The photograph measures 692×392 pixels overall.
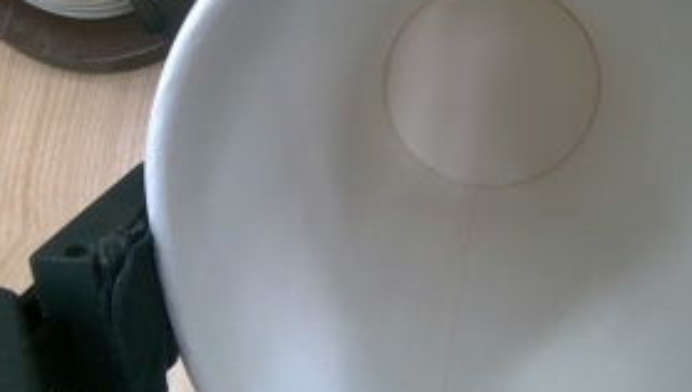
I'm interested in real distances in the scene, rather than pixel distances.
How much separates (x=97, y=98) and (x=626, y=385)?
19.1cm

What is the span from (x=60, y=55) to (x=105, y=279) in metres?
0.153

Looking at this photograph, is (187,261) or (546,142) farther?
(546,142)

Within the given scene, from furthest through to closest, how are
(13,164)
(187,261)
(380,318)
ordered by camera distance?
1. (13,164)
2. (380,318)
3. (187,261)

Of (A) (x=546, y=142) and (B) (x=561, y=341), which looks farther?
(A) (x=546, y=142)

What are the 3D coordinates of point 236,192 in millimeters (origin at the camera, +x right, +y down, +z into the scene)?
(-17, -1, 87)

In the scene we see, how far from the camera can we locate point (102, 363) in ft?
0.234

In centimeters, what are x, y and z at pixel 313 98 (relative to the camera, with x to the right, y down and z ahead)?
(-0.6, -1.8, 9.8)

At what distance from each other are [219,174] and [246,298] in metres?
0.020

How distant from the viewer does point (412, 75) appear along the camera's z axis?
0.135m

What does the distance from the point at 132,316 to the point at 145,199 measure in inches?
0.64

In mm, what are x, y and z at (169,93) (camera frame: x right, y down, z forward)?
(-22, -13, 68)

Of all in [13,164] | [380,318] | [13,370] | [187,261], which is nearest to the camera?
[13,370]

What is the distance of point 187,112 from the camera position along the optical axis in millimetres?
71

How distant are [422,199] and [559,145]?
0.037m

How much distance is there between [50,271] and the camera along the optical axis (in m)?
0.068

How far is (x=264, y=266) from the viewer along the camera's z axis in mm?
91

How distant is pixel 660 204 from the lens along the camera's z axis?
0.087 meters

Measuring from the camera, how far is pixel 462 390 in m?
0.093

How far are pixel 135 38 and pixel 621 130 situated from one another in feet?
0.533

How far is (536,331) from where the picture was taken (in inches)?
3.79

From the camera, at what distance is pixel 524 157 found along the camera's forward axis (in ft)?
0.450

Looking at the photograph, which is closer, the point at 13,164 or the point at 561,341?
the point at 561,341
